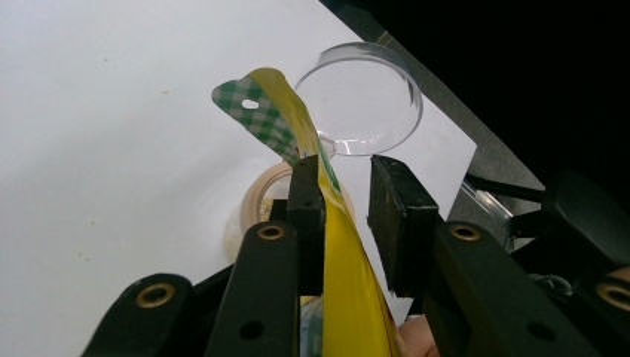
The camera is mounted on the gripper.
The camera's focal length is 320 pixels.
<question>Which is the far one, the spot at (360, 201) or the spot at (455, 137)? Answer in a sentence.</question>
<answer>The spot at (455, 137), it's more distant.</answer>
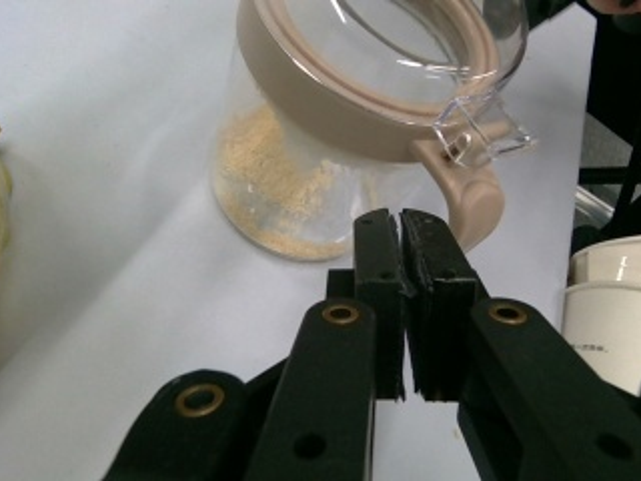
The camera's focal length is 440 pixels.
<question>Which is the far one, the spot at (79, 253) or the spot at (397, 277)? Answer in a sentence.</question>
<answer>The spot at (79, 253), it's more distant.</answer>
